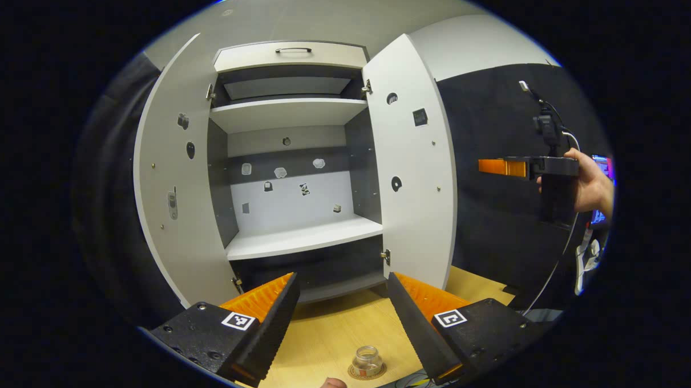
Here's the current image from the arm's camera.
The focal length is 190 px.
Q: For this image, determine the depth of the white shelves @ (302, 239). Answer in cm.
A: Somewhere near 49.1 centimeters.
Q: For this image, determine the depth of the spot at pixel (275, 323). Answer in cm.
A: Somewhere near 7.5 centimeters.
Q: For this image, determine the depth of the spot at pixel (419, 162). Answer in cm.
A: Somewhere near 34.9 centimeters.
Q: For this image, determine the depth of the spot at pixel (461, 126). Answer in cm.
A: Somewhere near 91.2 centimeters.
